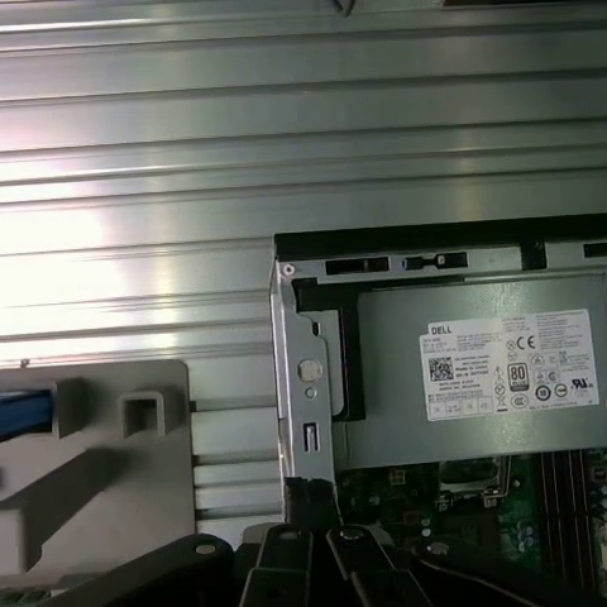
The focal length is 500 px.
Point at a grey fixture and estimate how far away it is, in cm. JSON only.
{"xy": [127, 469], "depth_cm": 36.1}
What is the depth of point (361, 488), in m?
0.350
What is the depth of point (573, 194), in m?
0.388
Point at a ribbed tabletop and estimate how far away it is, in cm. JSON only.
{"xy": [253, 152], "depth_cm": 38.3}
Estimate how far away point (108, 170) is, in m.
0.380
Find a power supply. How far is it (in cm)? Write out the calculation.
Location: (479, 367)
Edge pixels: (471, 281), (486, 455)
Span in pixels = √((486 − 471)² + (455 − 281)²) = 175 px
Real span ≈ 7.6 cm
Distance from the camera = focal length × real span ÷ span in pixels = 500 × 7.6 ÷ 175 = 21.7 cm
